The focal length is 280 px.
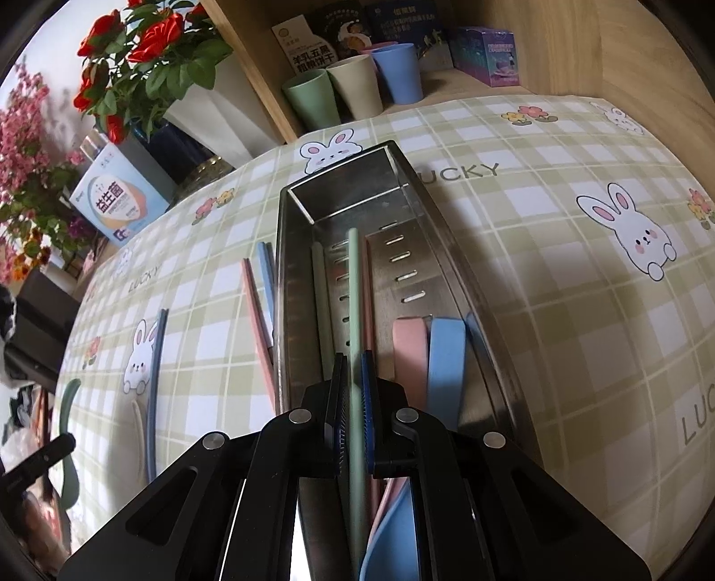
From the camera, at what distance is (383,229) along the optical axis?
19.7cm

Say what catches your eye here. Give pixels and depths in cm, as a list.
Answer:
- blue spoon (445, 353): 11.5 cm
- thin green chopstick (354, 291): 15.4 cm
- pink spoon (409, 344): 12.8 cm
- steel utensil tray (443, 250): 12.1 cm

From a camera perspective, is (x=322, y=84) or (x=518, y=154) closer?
(x=518, y=154)

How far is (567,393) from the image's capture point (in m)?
0.099

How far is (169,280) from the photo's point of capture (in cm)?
28.1

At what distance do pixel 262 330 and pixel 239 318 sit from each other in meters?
0.029

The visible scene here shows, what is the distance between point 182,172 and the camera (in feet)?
1.822

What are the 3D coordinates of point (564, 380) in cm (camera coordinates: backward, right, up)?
(-10.3, 10.5, -4.2)

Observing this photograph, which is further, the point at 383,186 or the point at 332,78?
the point at 332,78

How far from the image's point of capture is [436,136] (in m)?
0.248

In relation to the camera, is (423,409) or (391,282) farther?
(391,282)

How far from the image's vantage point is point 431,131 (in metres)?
0.257

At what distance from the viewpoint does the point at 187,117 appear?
288 millimetres

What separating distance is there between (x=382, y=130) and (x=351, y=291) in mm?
243

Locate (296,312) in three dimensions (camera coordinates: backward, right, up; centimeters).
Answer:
(-14.7, -3.1, -0.8)

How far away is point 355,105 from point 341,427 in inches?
17.37

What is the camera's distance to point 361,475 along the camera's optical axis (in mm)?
101

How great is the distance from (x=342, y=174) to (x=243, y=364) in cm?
15.8
